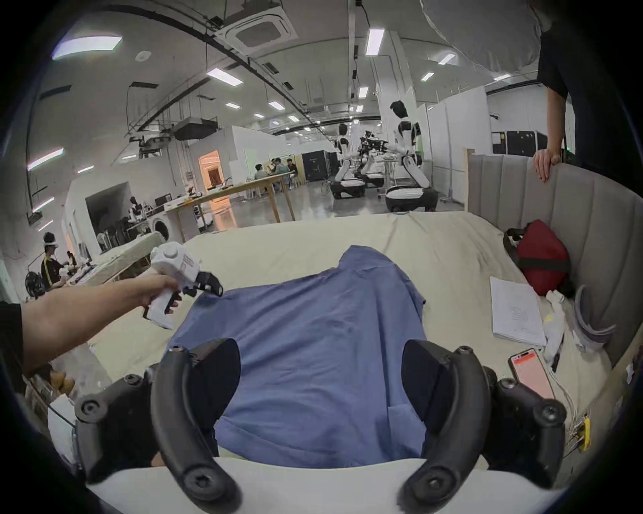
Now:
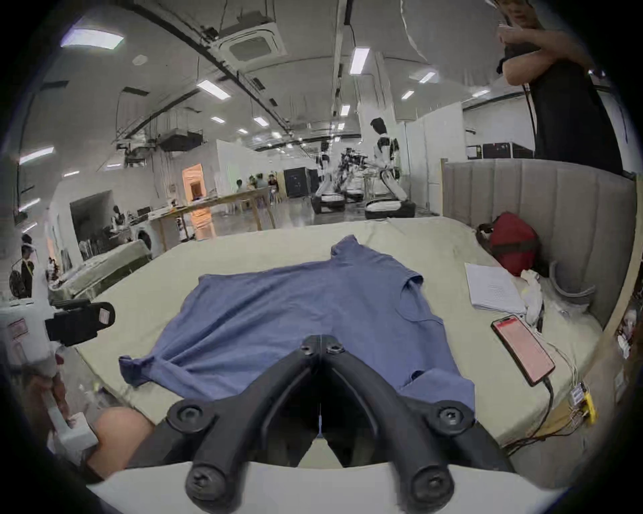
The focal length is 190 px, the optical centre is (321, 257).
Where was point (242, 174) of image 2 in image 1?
[260, 158]
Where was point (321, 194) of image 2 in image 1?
[340, 179]
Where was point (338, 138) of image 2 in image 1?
[356, 120]
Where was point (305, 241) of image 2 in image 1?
[321, 238]
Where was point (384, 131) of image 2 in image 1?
[404, 114]
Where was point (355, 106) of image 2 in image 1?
[373, 88]
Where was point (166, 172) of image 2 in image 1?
[182, 160]
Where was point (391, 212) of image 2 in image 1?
[413, 200]
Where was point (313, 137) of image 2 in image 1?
[331, 119]
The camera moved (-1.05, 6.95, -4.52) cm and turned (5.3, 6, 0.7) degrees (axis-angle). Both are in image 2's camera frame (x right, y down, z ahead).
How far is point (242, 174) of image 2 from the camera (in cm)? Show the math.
Same point in image 1: (260, 158)
Lens distortion: too large to triangulate
Estimated depth ≈ 683.6 cm
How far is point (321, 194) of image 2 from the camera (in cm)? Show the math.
Same point in image 1: (340, 179)
Lens distortion: small
With the camera's turn undone = (340, 179) rotated by (-5.3, -6, -0.7) degrees = (319, 199)
Parallax in y = 199 - 194 = 5 px, too small to triangulate
Estimated depth ≈ 403.2 cm
